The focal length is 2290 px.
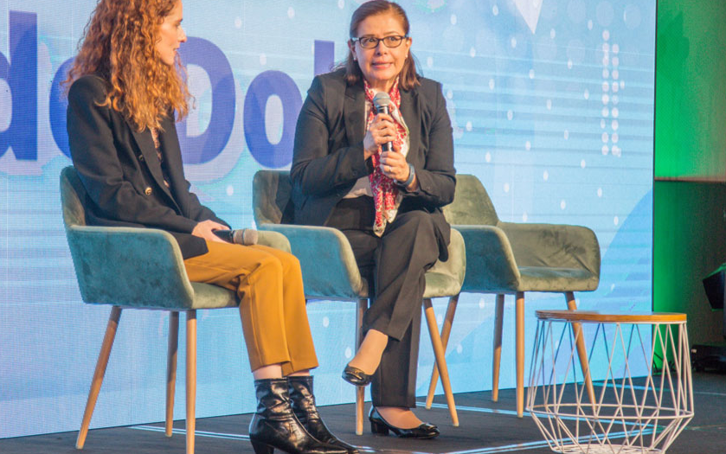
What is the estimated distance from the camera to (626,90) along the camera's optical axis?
10.5 meters

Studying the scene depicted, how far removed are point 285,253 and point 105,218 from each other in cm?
49

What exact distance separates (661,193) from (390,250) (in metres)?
4.80

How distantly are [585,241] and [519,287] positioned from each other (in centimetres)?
76

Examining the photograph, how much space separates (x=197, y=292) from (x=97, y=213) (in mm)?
465

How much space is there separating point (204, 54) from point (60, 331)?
3.76 feet

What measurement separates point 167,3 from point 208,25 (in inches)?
51.6

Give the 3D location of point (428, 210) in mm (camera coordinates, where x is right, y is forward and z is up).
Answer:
(200, 6963, 50)

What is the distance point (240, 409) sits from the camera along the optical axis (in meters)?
7.87

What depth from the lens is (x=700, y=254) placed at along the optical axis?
1136 cm

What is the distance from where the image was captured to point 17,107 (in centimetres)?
669

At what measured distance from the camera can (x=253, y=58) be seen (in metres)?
7.84

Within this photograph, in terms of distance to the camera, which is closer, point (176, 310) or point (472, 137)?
point (176, 310)

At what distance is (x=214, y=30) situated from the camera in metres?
7.62

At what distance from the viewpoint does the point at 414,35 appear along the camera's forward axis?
8802 mm

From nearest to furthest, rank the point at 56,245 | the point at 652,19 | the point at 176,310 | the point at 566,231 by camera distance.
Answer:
the point at 176,310, the point at 56,245, the point at 566,231, the point at 652,19

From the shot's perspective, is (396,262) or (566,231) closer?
(396,262)

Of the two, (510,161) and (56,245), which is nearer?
(56,245)

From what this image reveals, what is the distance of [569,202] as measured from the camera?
995cm

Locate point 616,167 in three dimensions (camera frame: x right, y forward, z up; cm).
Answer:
(115, 1039, 27)

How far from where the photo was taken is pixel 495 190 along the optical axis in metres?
9.36

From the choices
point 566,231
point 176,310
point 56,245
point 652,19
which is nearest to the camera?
point 176,310

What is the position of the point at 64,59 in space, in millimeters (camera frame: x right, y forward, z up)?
(-900, 6902, 506)
